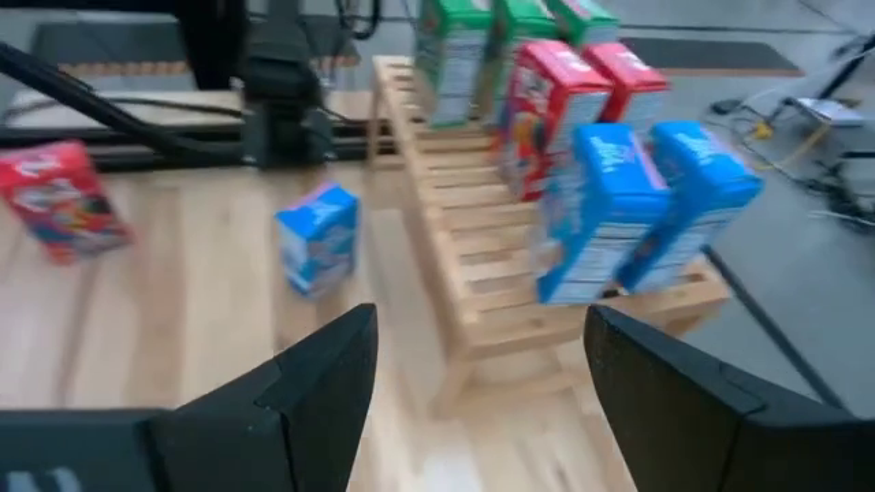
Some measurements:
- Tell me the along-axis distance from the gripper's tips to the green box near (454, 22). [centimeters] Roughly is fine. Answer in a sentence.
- For the fingertips to be even with the green box near (454, 22), the arm must advance 34 centimeters.
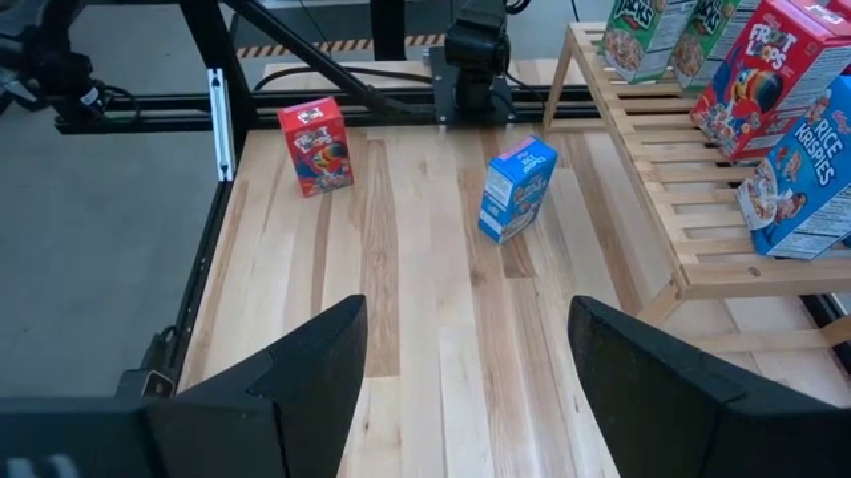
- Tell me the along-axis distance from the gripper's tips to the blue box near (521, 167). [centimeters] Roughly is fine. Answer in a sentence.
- For the fingertips to be even with the blue box near (521, 167), the arm must advance 38 centimeters.
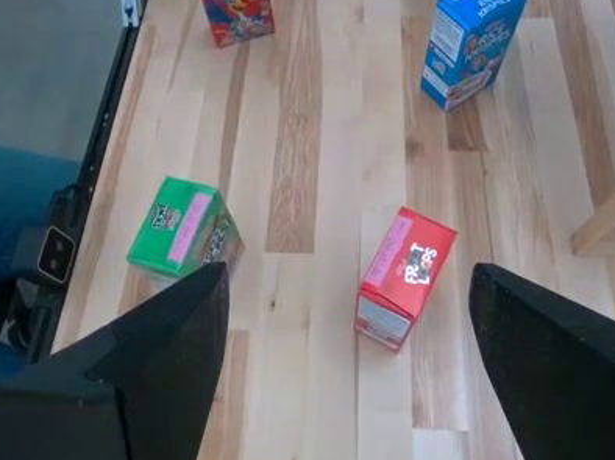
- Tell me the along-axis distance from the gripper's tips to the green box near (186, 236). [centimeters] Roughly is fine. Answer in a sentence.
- For the fingertips to be even with the green box near (186, 236), the arm must advance 24 centimeters.
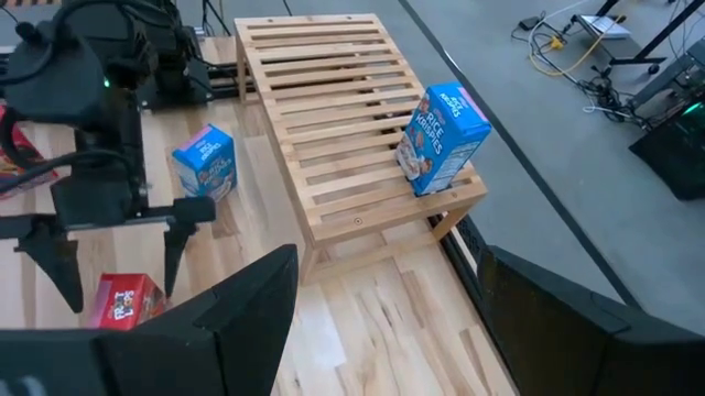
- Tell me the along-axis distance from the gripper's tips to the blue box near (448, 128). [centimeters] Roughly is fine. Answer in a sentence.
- For the fingertips to be even with the blue box near (448, 128), the arm must advance 29 centimeters.
